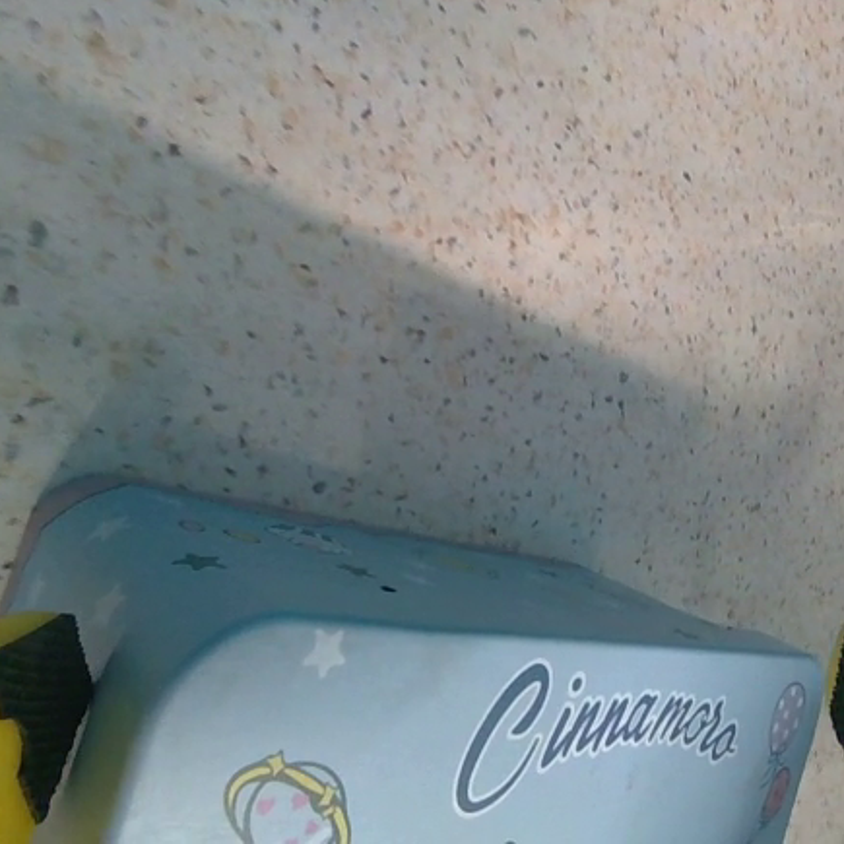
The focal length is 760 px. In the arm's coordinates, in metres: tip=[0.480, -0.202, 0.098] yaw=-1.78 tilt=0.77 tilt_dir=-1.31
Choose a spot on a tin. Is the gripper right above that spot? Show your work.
Tin: pixel (400, 687)
Spot straight below the gripper: (394, 621)
Error right in the image ≈ -0.001 m
Error up in the image ≈ -0.008 m
Image right, in the arm's axes = (cos(yaw), sin(yaw)) = (cos(-1.78), sin(-1.78)) = (-0.208, -0.978)
Image up, in the arm's axes = (-sin(yaw), cos(yaw)) = (0.978, -0.208)
Move = error right · image right + error up · image up = -0.001 · (-0.208, -0.978) + (-0.008) · (0.978, -0.208) = (-0.008, 0.003) m
New position = tip + move = (0.480, -0.202) + (-0.008, 0.003) = (0.472, -0.199) m
Distance to move = √((-0.008)² + 0.003²) = 0.009 m
Lined up (within 0.02 m)? 0.009 < 0.02, so yes
